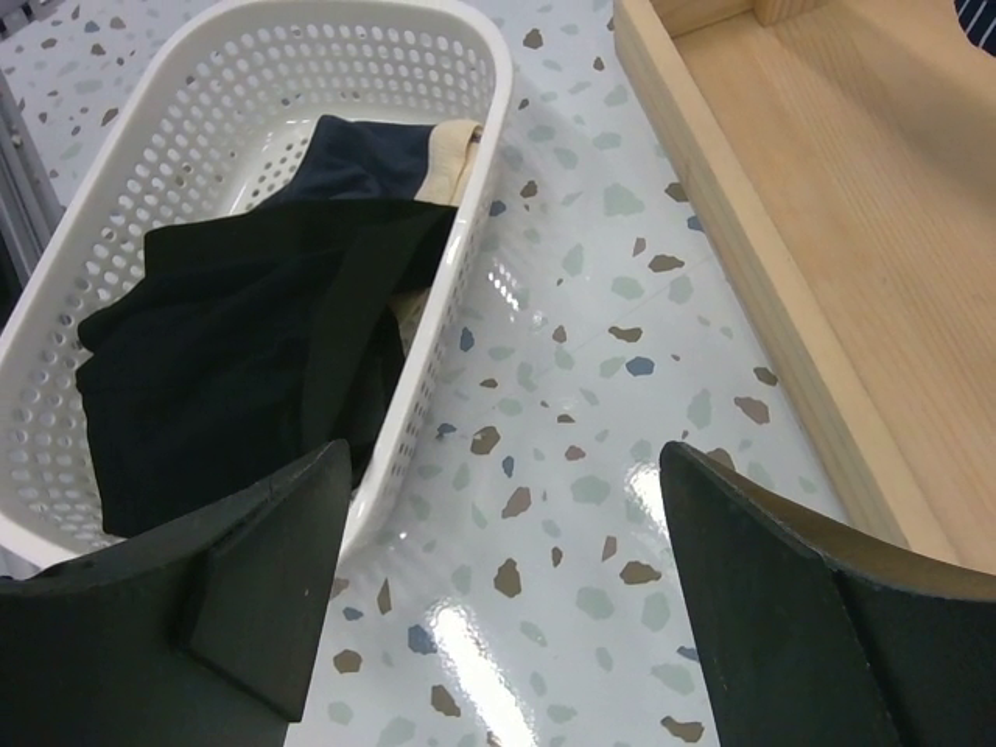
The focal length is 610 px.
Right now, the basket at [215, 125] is 387 mm from the gripper tips.
